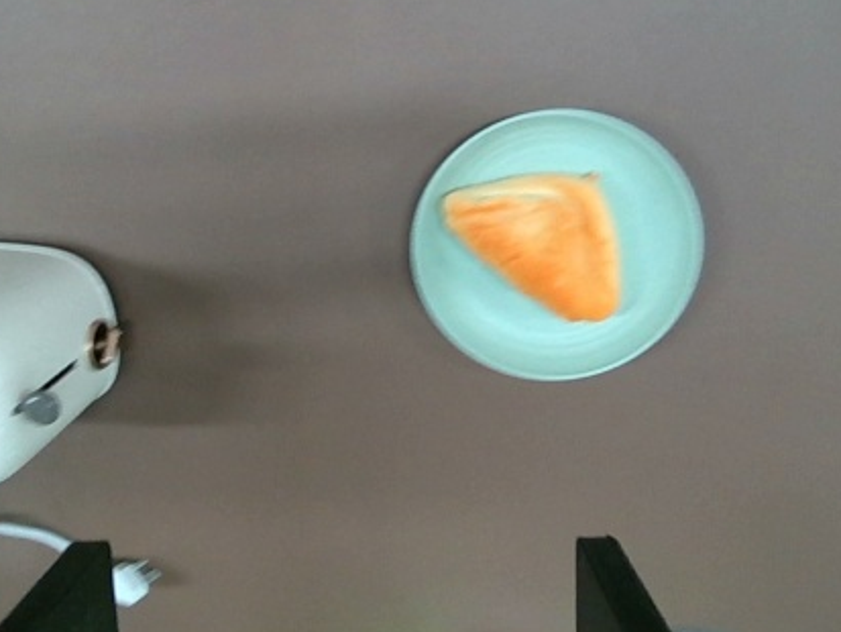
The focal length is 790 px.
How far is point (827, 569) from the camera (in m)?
0.631
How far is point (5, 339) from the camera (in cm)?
50.9
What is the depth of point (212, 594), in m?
0.724
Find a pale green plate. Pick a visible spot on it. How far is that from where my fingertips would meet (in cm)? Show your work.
Where the fingertips would meet: at (352, 532), depth ≈ 15.5 cm
Pale green plate: at (499, 327), depth ≈ 58.9 cm
Forward = object depth - fingertip depth = 58.9 - 15.5 = 43.4 cm
Right of the fingertips ≈ 8.3 cm
Down from the fingertips ≈ -0.5 cm
Total distance = sqrt(forward^2 + right^2 + down^2) = sqrt(43.4^2 + 8.3^2 + (-0.5)^2) = 44.2 cm
